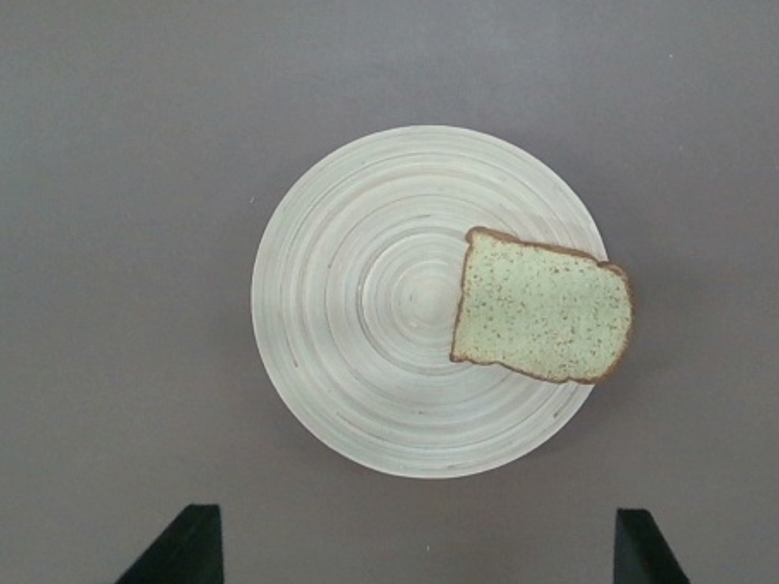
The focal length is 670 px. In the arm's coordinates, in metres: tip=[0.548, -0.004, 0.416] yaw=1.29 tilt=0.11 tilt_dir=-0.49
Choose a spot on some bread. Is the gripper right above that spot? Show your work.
Bread: at (544, 310)
Going straight down, the gripper lands at: (462, 249)
Gap right in the picture ≈ 0.067 m
Gap up in the picture ≈ -0.044 m
Picture right, in the arm's axes = (cos(yaw), sin(yaw)) = (cos(1.29), sin(1.29)) = (0.277, 0.961)
Picture up, in the arm's axes = (-sin(yaw), cos(yaw)) = (-0.961, 0.277)
Move = gap right · picture right + gap up · picture up = 0.067 · (0.277, 0.961) + (-0.044) · (-0.961, 0.277) = (0.061, 0.052) m
Goal = tip + move = (0.548, -0.004) + (0.061, 0.052) = (0.609, 0.048) m
Length of the move = √(0.061² + 0.052²) = 0.080 m
Lined up (within 0.02 m)? 0.080 ≥ 0.02, so no
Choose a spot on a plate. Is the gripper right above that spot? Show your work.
Plate: at (357, 275)
Going straight down, the gripper lands at: (462, 249)
Gap right in the picture ≈ -0.089 m
Gap up in the picture ≈ -0.020 m
Picture right, in the arm's axes = (cos(yaw), sin(yaw)) = (cos(1.29), sin(1.29)) = (0.277, 0.961)
Picture up, in the arm's axes = (-sin(yaw), cos(yaw)) = (-0.961, 0.277)
Move = gap right · picture right + gap up · picture up = -0.089 · (0.277, 0.961) + (-0.020) · (-0.961, 0.277) = (-0.005, -0.091) m
Goal = tip + move = (0.548, -0.004) + (-0.005, -0.091) = (0.543, -0.095) m
Length of the move = √((-0.005)² + (-0.091)²) = 0.091 m
Lined up (within 0.02 m)? 0.091 ≥ 0.02, so no
